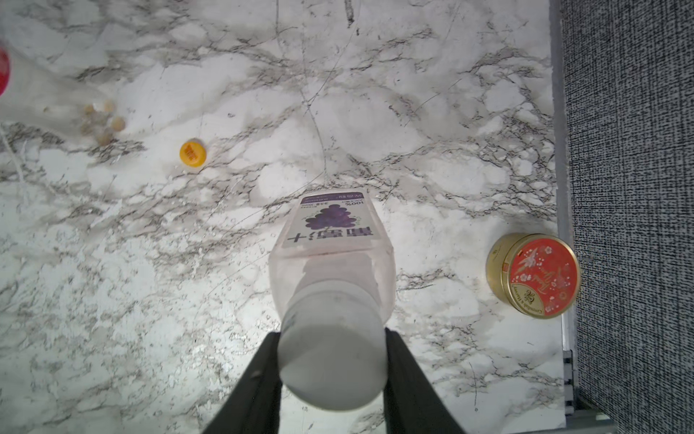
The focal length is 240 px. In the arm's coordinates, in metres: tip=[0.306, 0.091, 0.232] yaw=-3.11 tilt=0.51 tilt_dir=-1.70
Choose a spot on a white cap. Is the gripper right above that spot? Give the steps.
White cap: at (333, 360)
Where the gripper would land: (339, 349)
Gap right in the image ≈ -0.004 m
Gap up in the image ≈ 0.006 m, ignoring height (the point only appears below the landing spot because of the viewpoint)
Image right, in the arm's axes = (cos(yaw), sin(yaw)) = (cos(-3.11), sin(-3.11)) = (-1.000, -0.032)
Image up, in the arm's axes = (-sin(yaw), cos(yaw)) = (0.032, -1.000)
Move = gap right × image right + gap up × image up = -0.004 × (-1.000, -0.032) + 0.006 × (0.032, -1.000) = (0.004, -0.006) m
Target = tip + move = (0.306, 0.091) + (0.004, -0.006) = (0.310, 0.085) m
Length of the move = √(0.004² + (-0.006)²) = 0.007 m
Lined up (within 0.02 m)? 0.007 < 0.02, so yes
